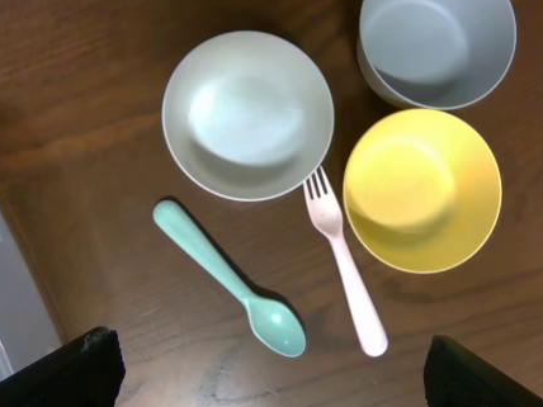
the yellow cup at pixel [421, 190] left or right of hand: right
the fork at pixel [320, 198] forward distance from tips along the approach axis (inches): 9.3
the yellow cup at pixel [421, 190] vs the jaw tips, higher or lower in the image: higher
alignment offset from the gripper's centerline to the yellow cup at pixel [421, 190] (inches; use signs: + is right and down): 4.9, 2.0
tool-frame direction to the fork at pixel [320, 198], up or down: down
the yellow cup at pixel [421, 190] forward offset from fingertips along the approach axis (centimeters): 24.6
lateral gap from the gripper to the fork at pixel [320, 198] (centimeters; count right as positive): 4.1
